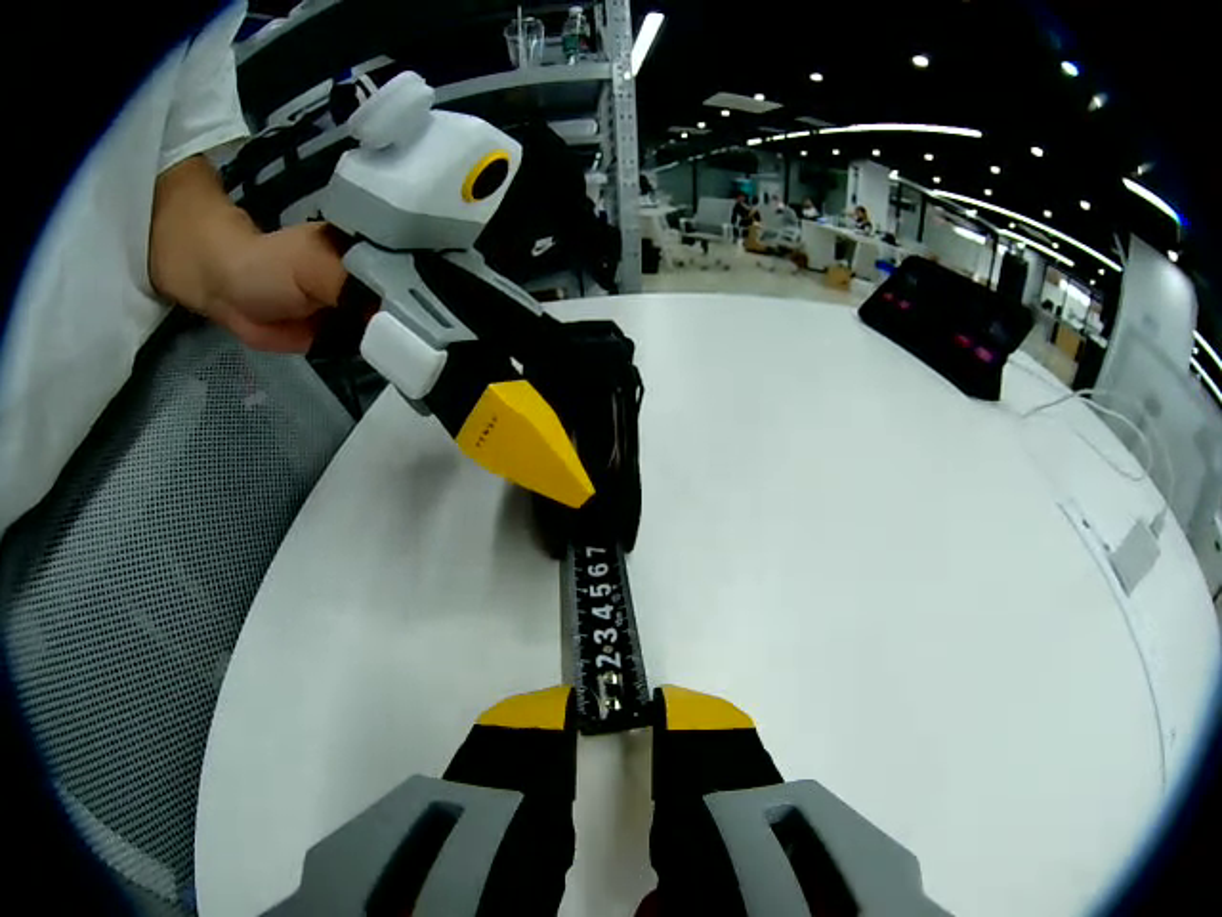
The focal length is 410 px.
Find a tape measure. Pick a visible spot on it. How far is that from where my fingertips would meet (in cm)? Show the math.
Where the fingertips would meet: pixel (627, 671), depth ≈ 12.5 cm
Tape measure: pixel (604, 663), depth ≈ 11.5 cm
Forward = object depth − fingertip depth = 11.5 − 12.5 = -1.0 cm
Right of the fingertips ≈ -0.7 cm
Down from the fingertips ≈ -0.8 cm
Distance = √(forward² + right² + down²) = √((-1.0)² + (-0.7)² + (-0.8)²) = 1.5 cm
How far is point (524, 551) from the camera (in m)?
0.188
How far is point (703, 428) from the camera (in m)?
0.258
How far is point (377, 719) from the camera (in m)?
0.120
